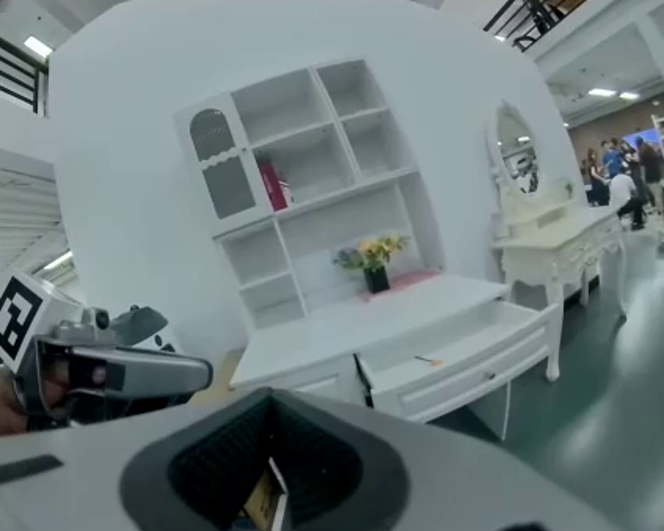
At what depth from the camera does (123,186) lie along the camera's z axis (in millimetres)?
1062

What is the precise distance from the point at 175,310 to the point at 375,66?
1.92 m

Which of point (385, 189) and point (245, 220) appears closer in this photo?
point (245, 220)

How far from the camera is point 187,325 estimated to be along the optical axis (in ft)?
3.87

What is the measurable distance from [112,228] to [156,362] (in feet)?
5.15

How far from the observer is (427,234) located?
122.2 centimetres

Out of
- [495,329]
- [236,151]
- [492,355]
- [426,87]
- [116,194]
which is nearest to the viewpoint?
[492,355]

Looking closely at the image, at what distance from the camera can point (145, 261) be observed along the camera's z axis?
1.12 metres

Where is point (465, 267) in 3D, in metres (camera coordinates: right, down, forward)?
(0.825, 0.009, 1.430)

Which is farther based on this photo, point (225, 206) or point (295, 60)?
point (295, 60)

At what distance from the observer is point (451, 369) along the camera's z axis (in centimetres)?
53.1

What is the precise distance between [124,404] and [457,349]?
0.88 m

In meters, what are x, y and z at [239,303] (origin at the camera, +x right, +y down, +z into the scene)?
(-0.419, 0.176, 1.015)

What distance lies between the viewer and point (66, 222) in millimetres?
991

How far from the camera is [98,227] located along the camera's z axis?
1.04 m

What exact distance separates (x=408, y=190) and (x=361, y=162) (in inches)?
11.66

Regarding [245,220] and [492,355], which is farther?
[245,220]

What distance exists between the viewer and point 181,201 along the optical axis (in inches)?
44.64

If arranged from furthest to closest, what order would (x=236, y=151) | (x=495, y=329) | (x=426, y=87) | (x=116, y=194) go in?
(x=426, y=87)
(x=116, y=194)
(x=236, y=151)
(x=495, y=329)

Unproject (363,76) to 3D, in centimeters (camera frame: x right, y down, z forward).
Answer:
(20.3, -98.0, 108.5)

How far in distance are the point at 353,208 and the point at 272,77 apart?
775 mm

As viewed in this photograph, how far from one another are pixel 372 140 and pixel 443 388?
1.25 metres

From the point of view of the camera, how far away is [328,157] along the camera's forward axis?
4.067 ft
